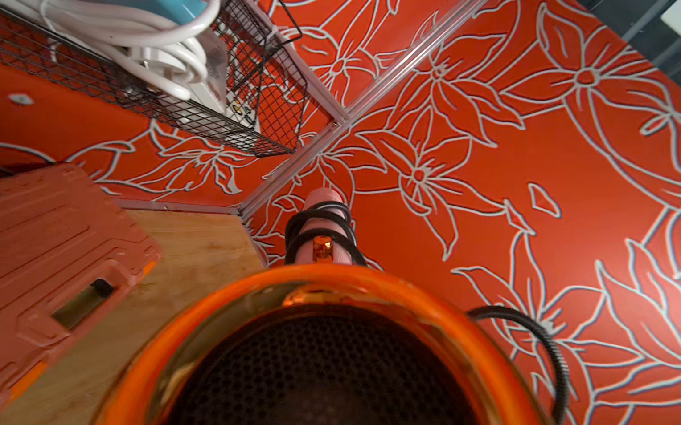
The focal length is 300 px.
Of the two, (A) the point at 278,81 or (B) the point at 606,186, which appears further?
(B) the point at 606,186

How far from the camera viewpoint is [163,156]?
1.732 ft

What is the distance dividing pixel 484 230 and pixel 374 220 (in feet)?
0.840

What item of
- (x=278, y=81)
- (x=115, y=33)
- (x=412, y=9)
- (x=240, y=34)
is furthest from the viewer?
(x=412, y=9)

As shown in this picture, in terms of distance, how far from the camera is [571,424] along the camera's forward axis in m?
0.669

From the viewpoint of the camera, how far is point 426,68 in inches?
30.46

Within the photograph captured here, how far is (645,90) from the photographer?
0.643 meters

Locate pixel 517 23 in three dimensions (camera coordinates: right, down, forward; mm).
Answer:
(409, -416, 715)

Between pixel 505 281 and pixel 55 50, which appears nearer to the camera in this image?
pixel 55 50

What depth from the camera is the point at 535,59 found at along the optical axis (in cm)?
70.1

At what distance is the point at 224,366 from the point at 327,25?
0.558 meters

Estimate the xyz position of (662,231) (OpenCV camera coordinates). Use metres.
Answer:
(0.622, 0.033, 0.632)

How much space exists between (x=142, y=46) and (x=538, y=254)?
2.554 feet

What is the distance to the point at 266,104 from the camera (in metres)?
0.578

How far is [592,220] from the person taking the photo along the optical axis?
665 mm

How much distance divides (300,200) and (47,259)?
595 millimetres

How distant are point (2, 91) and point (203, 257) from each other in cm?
39.4

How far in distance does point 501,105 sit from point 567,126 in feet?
0.447

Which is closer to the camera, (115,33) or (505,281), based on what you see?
(115,33)

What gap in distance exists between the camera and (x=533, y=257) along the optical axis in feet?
2.281

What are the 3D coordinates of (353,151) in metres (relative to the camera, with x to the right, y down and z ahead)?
(0.033, -0.160, 0.826)

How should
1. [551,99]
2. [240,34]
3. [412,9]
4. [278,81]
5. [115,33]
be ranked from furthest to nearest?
1. [551,99]
2. [412,9]
3. [278,81]
4. [240,34]
5. [115,33]

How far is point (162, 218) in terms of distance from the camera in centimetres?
58.1
